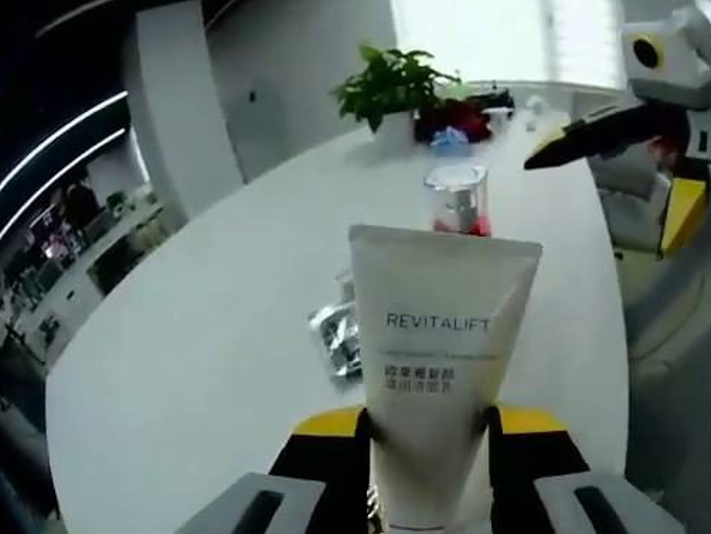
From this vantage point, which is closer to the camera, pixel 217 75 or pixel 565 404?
pixel 565 404

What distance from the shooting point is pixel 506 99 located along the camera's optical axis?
1201 mm

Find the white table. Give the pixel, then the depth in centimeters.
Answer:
(220,354), 34.9 centimeters

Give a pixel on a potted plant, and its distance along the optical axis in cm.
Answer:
(390, 84), 82.4 cm

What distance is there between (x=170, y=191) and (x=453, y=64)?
2506 millimetres

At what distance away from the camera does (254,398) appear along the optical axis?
11.04 inches

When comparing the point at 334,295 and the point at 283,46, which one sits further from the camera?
the point at 283,46

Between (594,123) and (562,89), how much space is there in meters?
2.047

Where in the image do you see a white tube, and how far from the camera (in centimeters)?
(439, 354), 8.6 centimeters

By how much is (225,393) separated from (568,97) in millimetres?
2298

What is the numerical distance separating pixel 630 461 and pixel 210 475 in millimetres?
369

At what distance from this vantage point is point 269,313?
39.0 centimetres

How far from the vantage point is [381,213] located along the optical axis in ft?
1.790

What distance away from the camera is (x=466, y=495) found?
0.154m

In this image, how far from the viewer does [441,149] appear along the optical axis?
739mm

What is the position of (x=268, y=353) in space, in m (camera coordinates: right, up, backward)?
(-0.104, -0.097, -0.329)

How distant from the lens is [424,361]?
88mm

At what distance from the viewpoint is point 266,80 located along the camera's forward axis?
246.7cm

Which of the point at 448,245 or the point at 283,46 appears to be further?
the point at 283,46

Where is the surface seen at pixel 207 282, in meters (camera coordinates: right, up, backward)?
(-0.285, -0.026, -0.522)
